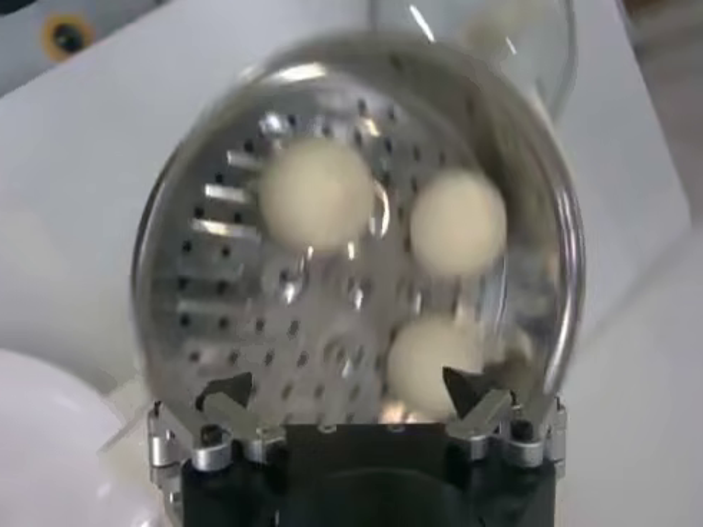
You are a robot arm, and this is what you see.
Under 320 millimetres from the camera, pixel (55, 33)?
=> Nope
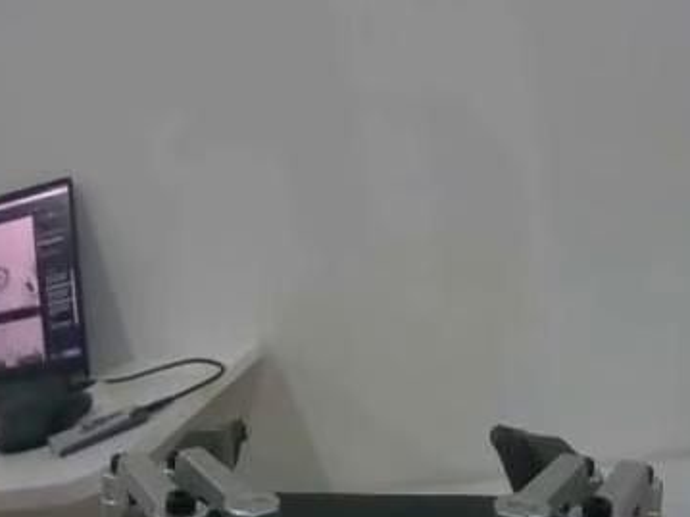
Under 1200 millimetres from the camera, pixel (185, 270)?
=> Yep
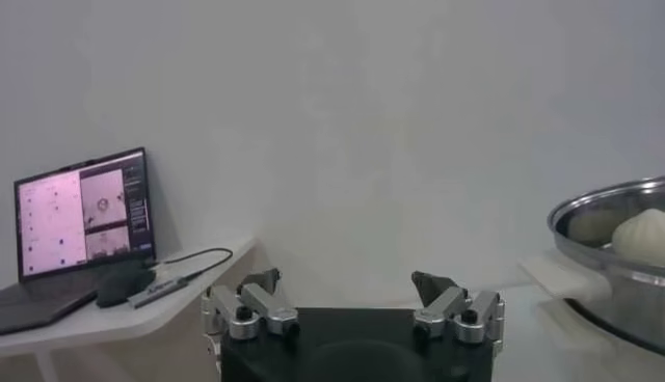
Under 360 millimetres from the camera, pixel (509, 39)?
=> Nope
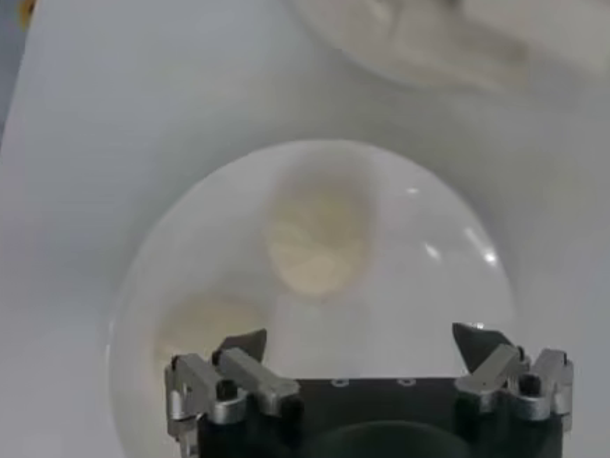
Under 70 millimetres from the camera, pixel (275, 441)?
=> Nope
